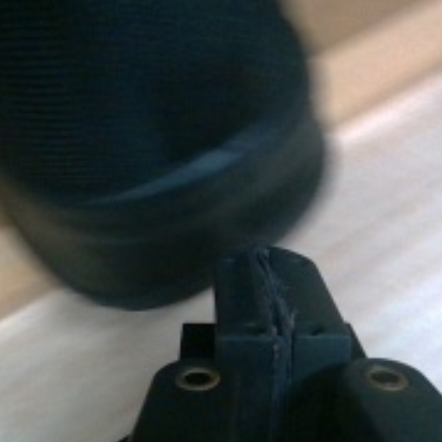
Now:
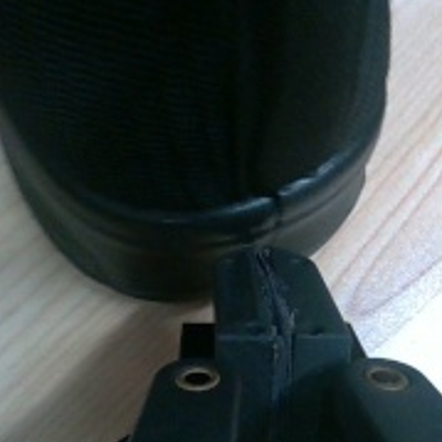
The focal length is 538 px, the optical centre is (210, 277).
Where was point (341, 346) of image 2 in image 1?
on the gripper
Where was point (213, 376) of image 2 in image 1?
on the gripper
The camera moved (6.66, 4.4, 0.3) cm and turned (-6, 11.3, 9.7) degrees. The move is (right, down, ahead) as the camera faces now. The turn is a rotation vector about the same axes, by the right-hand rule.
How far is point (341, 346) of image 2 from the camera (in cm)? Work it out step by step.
Match in image 1: it moves with the camera, so can't triangulate
Depth by eye ≈ 7.9 cm
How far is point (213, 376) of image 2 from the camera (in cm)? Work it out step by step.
Match in image 1: it moves with the camera, so can't triangulate
Depth by eye ≈ 7.5 cm
